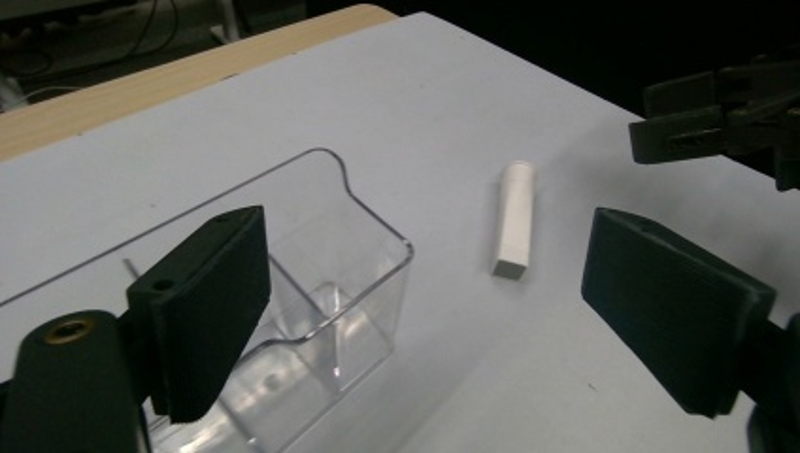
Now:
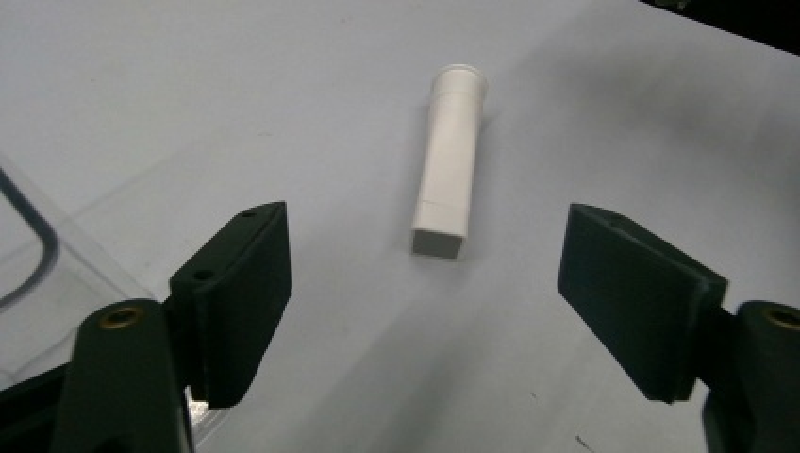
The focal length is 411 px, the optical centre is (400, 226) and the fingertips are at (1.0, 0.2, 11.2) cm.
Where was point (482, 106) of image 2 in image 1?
[534, 188]
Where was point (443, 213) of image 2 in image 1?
[514, 251]
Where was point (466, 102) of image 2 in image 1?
[526, 186]
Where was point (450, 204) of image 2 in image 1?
[518, 246]
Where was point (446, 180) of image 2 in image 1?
[515, 231]
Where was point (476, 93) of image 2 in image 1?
[531, 180]
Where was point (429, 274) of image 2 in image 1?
[502, 289]
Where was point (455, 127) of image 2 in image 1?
[520, 200]
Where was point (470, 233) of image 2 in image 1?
[530, 264]
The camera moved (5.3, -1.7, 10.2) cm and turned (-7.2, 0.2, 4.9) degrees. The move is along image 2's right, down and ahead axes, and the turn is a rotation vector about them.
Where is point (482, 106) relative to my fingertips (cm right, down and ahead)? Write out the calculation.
Same point in image 1: (534, 188)
Lens distortion: small
Without the rotation = (534, 188) rotated by (7.2, -0.2, -4.9) degrees = (529, 124)
Shift in x = 529 − 482 = 47 px
Pixels from centre = 529 − 400 = 129 px
Depth = (focal length × move right − pixels from centre × move ahead) ÷ shift = (411 × 5.3 − 129 × 10.2) ÷ 47 = (2178.3 − 1315.8) ÷ 47 = 862.5 ÷ 47 = 18.4 cm
Right of the camera = (x − centre x) × depth ÷ focal length = (482 − 400) × 18.4 ÷ 411 = 3.7 cm
Down from the camera = (y − centre y) × depth ÷ focal length = (106 − 226) × 18.4 ÷ 411 = -5.4 cm
Offset = (right, down, depth) − fingertips = (3.7, -5.4, 18.4) − (1.0, 0.2, 11.2) = (2.7, -5.6, 7.2) cm
Is that point where the fingertips would close? no
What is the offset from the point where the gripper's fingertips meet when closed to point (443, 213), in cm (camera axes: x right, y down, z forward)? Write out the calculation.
Same point in image 1: (514, 251)
Lens distortion: small
Without the rotation = (514, 251) rotated by (7.2, -0.2, -4.9) degrees = (512, 190)
Shift in x = 512 − 443 = 69 px
Pixels from centre = 512 − 400 = 112 px
Depth = (focal length × move right − pixels from centre × move ahead) ÷ shift = (411 × 5.3 − 112 × 10.2) ÷ 69 = (2178.3 − 1142.4) ÷ 69 = 1035.9 ÷ 69 = 15.0 cm
Right of the camera = (x − centre x) × depth ÷ focal length = (443 − 400) × 15.0 ÷ 411 = 1.6 cm
Down from the camera = (y − centre y) × depth ÷ focal length = (213 − 226) × 15.0 ÷ 411 = -0.5 cm
Offset = (right, down, depth) − fingertips = (1.6, -0.5, 15.0) − (1.0, 0.2, 11.2) = (0.6, -0.7, 3.8) cm
Is that point where the fingertips would close? no
